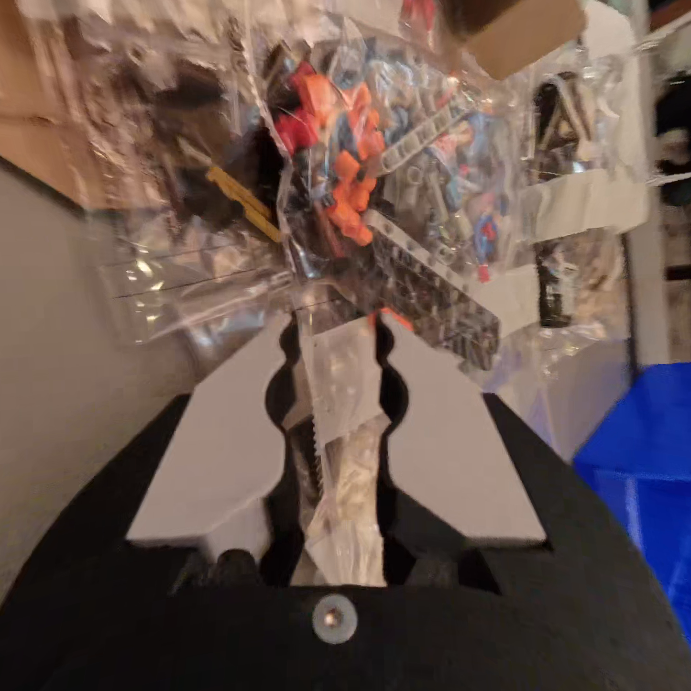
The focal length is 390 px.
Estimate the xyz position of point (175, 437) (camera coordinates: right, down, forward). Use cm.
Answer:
(-3.6, 1.9, 8.0)

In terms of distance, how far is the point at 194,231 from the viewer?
14.4 centimetres

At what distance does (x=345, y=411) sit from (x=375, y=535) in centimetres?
6.8

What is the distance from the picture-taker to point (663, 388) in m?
0.45

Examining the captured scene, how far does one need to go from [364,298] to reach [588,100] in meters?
0.25

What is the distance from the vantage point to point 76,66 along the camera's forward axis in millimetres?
115

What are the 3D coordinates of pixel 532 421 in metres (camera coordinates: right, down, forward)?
(0.155, 0.063, 0.322)

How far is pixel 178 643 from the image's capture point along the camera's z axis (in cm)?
4.6

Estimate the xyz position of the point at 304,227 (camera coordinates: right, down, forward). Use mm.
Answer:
(-16, -45, 148)

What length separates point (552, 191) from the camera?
10.85 inches

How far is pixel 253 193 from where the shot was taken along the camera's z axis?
0.497ft

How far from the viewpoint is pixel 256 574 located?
0.06 metres

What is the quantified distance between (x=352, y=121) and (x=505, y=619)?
156 mm

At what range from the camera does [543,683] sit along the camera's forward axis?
4.4 centimetres

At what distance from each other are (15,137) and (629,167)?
0.55m

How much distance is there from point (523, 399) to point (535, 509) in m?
0.27

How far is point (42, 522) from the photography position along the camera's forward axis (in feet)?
0.39

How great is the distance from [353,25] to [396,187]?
2.45 inches
